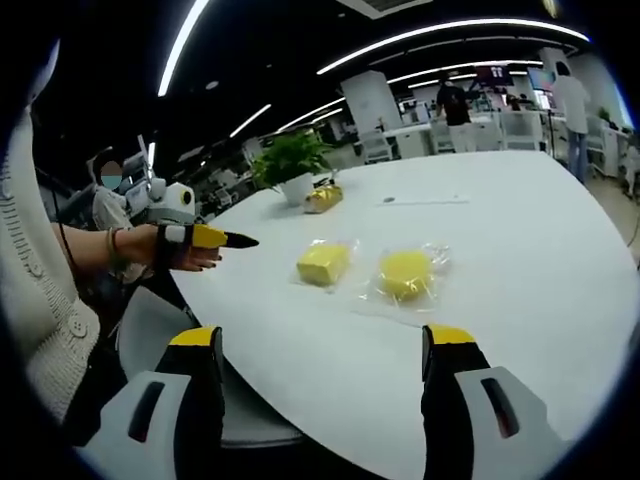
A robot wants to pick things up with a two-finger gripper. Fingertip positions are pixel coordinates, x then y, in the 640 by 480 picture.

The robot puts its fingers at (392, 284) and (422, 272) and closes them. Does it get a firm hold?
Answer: No

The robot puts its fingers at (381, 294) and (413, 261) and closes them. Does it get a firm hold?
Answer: Yes

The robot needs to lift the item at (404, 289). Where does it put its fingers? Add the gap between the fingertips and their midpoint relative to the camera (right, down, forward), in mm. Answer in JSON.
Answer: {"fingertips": [[380, 285], [435, 273]], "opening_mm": 90, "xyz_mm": [136, 67, 306]}

